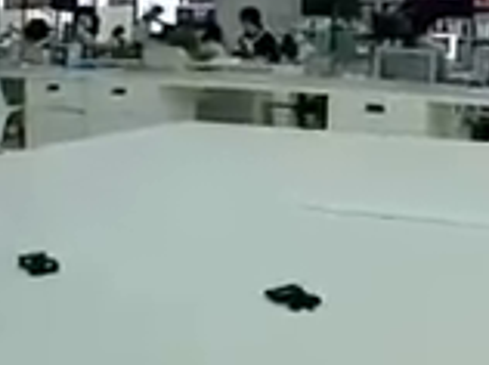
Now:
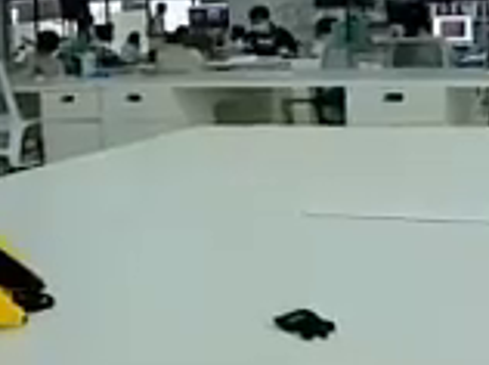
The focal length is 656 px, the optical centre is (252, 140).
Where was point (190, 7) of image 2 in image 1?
[178, 6]
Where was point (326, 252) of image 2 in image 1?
[316, 243]
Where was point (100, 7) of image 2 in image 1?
[88, 0]
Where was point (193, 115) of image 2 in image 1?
[175, 112]
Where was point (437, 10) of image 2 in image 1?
[424, 26]
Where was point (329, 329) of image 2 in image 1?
[316, 302]
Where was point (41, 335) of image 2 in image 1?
[49, 295]
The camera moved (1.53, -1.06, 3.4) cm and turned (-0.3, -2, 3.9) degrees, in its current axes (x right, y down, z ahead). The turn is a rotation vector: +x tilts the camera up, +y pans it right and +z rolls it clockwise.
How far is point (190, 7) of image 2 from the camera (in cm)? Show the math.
In image 1: (178, 6)
Lens distortion: small
Without the rotation = (178, 6) rotated by (0.3, 2, -3.9) degrees = (192, 7)
Disparity in x = 192 - 190 = 2 px, too small to triangulate
Depth: about 494.0 cm
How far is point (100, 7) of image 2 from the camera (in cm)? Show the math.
In image 1: (88, 0)
Lens distortion: too large to triangulate
Depth: about 507.7 cm
